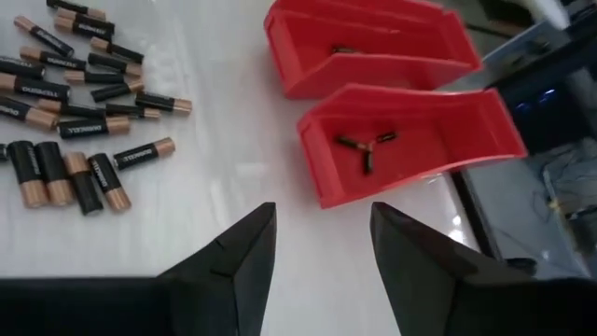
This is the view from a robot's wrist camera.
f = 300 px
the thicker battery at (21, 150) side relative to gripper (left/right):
Left.
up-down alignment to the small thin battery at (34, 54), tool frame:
Up: 6 centimeters.
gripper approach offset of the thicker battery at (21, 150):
11 centimeters.
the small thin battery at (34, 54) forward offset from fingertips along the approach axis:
16 centimeters.
